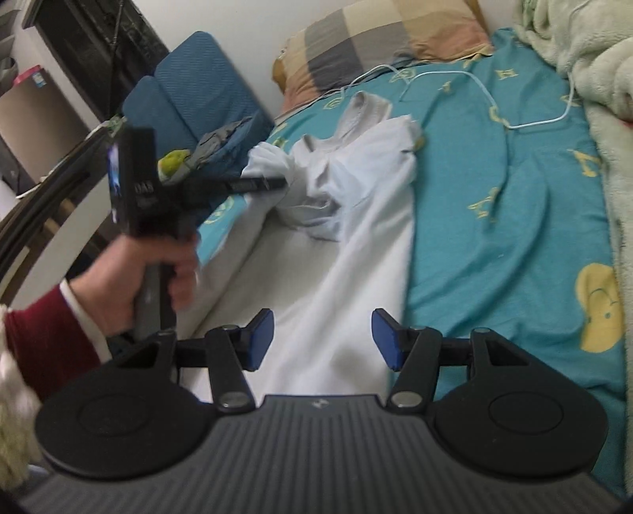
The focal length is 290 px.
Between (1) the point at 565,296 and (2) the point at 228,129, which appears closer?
(1) the point at 565,296

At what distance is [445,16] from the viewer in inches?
24.64

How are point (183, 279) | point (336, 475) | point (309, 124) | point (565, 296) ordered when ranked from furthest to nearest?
1. point (309, 124)
2. point (183, 279)
3. point (565, 296)
4. point (336, 475)

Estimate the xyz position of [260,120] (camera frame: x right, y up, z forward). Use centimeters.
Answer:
(-26.7, 55.6, 120.2)

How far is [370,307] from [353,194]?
147 mm

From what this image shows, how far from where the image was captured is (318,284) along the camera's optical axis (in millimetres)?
297

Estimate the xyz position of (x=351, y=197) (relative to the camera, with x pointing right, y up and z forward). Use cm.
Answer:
(3.3, 5.4, 32.6)

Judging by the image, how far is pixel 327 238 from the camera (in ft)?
1.113

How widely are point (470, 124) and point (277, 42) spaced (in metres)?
1.032

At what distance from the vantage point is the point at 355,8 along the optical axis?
0.757m

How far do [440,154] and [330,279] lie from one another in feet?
0.810

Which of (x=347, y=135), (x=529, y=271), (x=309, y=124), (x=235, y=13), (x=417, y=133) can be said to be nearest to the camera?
(x=529, y=271)

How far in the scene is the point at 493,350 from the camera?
76mm

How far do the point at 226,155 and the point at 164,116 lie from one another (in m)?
0.600

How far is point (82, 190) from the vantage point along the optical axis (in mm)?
672

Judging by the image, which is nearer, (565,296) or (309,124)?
(565,296)

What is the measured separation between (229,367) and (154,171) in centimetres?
20.3

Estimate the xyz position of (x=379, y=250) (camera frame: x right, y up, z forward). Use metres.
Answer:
(0.053, -0.004, 0.265)

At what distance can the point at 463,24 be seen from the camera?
60.5 centimetres

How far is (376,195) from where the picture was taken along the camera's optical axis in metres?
0.295

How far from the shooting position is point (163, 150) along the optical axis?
1.362 m

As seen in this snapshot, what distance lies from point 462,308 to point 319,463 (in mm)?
189

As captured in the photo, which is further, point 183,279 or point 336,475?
point 183,279
